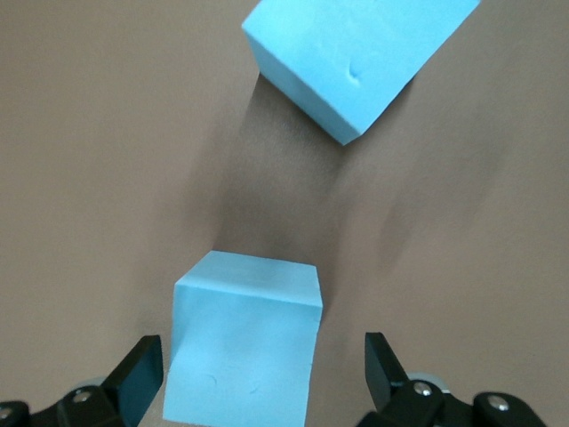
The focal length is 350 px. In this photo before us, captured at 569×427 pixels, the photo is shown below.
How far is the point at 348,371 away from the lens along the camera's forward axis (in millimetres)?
199

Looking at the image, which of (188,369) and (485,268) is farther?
(485,268)

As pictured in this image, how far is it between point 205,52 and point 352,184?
0.105 m

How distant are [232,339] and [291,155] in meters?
0.098

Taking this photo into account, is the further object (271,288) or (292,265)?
(292,265)

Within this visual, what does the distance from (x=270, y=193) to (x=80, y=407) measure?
4.86 inches

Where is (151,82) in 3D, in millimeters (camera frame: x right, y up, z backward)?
(-72, 71, -183)

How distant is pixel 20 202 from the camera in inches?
7.62

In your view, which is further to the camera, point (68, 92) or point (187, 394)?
point (68, 92)

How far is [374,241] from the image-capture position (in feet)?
0.622

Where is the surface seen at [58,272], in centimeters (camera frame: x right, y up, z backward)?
(-13.3, -3.4, -19.8)

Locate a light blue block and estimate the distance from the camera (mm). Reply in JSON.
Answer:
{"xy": [244, 347], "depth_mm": 137}

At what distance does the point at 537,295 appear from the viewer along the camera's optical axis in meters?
0.190

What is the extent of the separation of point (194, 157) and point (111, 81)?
0.060 m

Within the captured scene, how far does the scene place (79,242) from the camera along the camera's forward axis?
195 mm

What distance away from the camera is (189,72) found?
182mm

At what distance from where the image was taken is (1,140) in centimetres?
19.0

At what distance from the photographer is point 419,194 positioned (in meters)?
0.186
